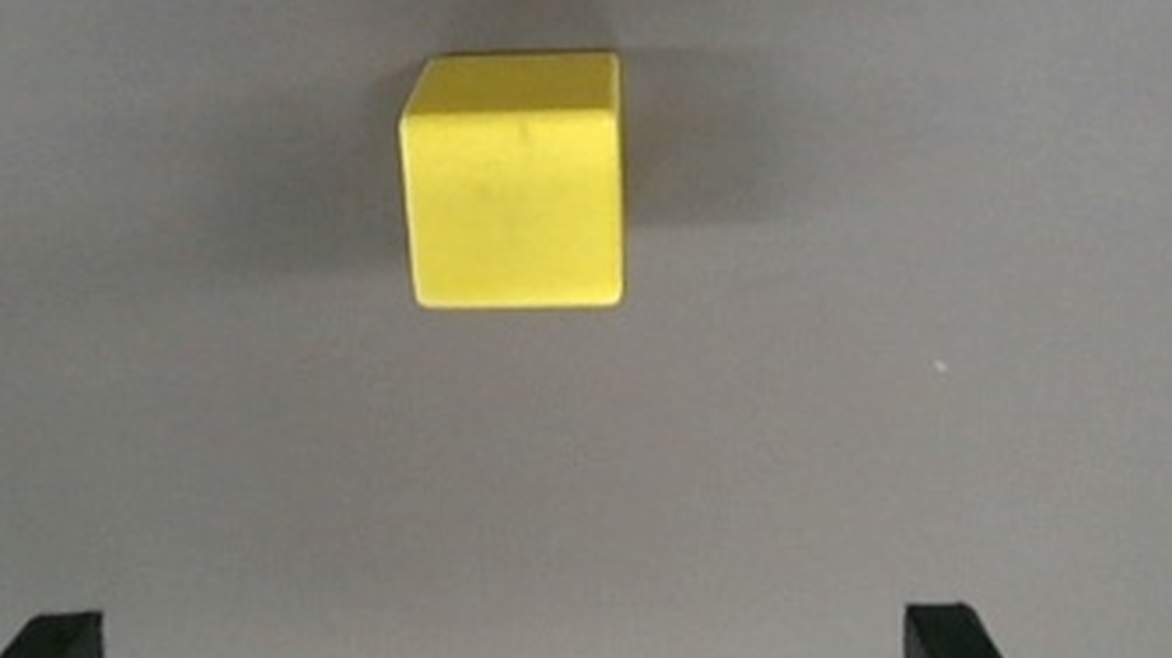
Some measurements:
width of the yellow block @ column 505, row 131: 5 cm
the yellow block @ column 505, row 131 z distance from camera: 31 cm
